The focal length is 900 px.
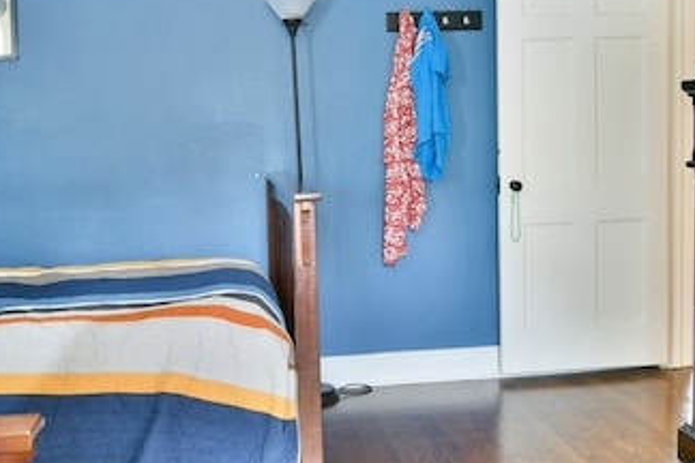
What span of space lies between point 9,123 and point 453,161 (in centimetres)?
204

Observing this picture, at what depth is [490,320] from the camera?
14.2 ft

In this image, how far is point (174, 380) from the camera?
2496 mm

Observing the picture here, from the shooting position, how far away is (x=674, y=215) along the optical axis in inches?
169

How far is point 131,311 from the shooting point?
2786 millimetres

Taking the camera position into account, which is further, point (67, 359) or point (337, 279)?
point (337, 279)

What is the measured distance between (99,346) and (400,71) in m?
2.08

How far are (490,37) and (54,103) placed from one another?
2.02 meters

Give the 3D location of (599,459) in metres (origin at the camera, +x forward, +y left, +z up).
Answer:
(3.16, -0.87, -0.79)

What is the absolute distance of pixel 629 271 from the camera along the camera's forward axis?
168 inches

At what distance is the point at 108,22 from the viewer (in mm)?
3971

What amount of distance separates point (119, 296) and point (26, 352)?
574 mm

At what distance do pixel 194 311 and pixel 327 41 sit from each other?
1812mm

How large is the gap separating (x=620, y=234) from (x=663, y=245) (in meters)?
0.22

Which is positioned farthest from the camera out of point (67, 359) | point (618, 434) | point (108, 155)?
point (108, 155)

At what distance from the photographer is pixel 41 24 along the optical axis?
3941 mm

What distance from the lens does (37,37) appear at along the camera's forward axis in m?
3.94

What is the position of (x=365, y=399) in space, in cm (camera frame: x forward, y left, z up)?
(396, -8, -74)

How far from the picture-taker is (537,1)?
13.3 ft

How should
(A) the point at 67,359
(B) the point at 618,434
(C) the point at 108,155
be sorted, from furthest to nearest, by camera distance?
1. (C) the point at 108,155
2. (B) the point at 618,434
3. (A) the point at 67,359

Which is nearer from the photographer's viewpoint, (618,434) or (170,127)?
(618,434)

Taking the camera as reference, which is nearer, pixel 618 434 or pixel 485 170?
pixel 618 434

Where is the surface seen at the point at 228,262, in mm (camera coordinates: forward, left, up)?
(3731, 499, -129)
